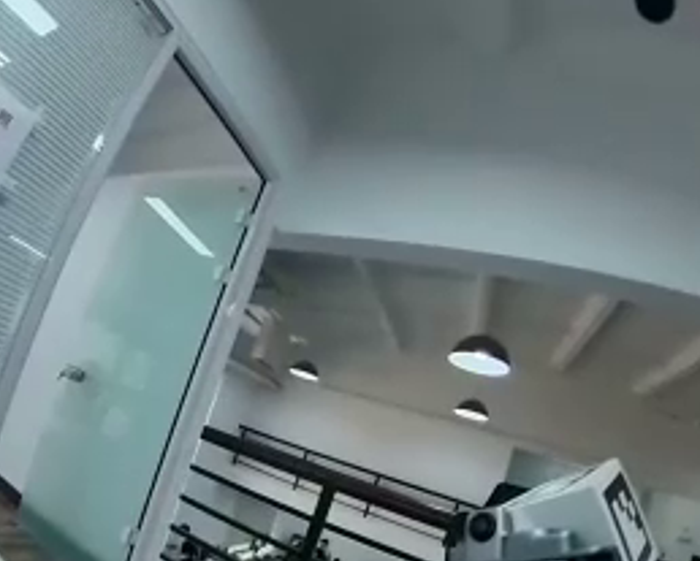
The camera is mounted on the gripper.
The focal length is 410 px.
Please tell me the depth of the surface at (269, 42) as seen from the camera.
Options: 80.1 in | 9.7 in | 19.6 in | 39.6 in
80.1 in
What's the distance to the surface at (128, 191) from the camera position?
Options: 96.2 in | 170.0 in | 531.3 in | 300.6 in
96.2 in
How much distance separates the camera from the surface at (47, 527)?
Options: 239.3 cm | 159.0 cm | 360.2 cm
159.0 cm
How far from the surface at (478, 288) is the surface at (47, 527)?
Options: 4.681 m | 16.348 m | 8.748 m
4.681 m
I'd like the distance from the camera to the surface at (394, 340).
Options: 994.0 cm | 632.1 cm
632.1 cm
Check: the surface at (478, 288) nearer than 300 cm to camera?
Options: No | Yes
No
